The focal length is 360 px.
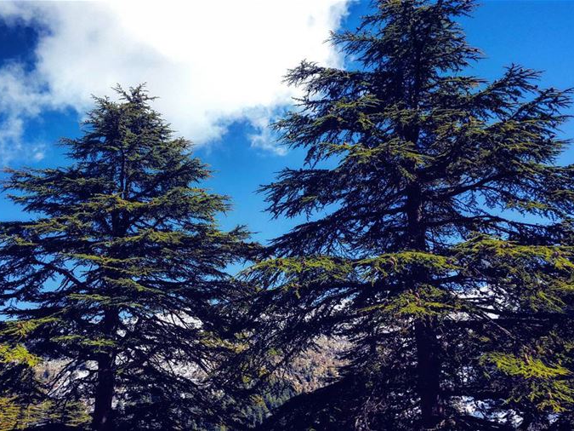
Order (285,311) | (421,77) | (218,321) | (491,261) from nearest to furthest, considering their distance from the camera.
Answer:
1. (491,261)
2. (285,311)
3. (421,77)
4. (218,321)

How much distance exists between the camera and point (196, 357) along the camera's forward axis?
11197mm

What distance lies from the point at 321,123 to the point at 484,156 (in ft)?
11.6

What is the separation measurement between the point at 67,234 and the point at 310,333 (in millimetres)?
8535

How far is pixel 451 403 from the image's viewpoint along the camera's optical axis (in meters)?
8.48

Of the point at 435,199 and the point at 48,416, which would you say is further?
the point at 48,416

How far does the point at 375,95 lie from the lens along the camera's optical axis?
8.85m

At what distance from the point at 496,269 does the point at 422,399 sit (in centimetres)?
296

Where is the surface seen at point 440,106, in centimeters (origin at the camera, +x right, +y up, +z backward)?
(375, 268, -872)

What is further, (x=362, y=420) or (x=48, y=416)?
(x=48, y=416)

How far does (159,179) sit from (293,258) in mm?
7972

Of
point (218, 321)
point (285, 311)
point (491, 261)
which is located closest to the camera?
point (491, 261)

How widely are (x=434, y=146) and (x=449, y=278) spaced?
10.0ft

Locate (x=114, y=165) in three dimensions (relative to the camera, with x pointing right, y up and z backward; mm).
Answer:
(-6472, 1864, -13415)

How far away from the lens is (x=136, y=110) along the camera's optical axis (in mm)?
13755

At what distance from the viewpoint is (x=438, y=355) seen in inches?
284

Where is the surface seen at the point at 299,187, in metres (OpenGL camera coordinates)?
(0.31, 0.67, -8.65)

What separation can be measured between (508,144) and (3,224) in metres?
13.6

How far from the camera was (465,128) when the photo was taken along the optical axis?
7.00 metres

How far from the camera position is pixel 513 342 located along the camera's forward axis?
20.5 ft

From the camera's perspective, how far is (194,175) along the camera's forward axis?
13.3 m

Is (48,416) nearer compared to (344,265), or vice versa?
(344,265)

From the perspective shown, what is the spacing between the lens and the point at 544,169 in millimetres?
6896
